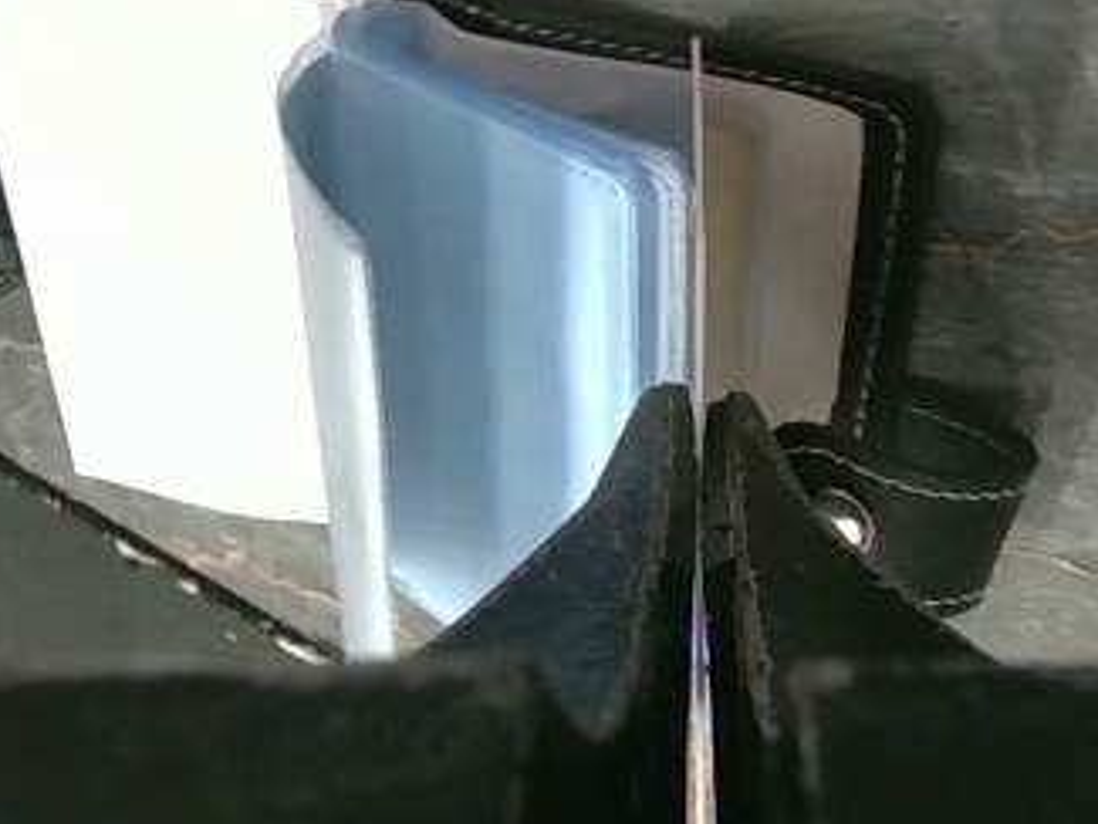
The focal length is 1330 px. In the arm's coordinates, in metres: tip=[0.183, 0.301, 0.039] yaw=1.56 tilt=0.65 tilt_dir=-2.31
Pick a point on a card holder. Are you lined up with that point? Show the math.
Card holder: pixel (907, 471)
Spot straight below the gripper: (794, 324)
Error right in the picture ≈ 0.017 m
Error up in the picture ≈ -0.016 m
Picture right, in the arm's axes = (cos(yaw), sin(yaw)) = (cos(1.56), sin(1.56)) = (0.011, 1.000)
Picture up, in the arm's axes = (-sin(yaw), cos(yaw)) = (-1.000, 0.011)
Move = error right * picture right + error up * picture up = 0.017 * (0.011, 1.000) + (-0.016) * (-1.000, 0.011) = (0.016, 0.017) m
Goal = tip + move = (0.183, 0.301) + (0.016, 0.017) = (0.199, 0.318) m
Length of the move = sqrt(0.016^2 + 0.017^2) = 0.023 m
Lined up (within 0.02 m)? 0.023 >= 0.02, so no
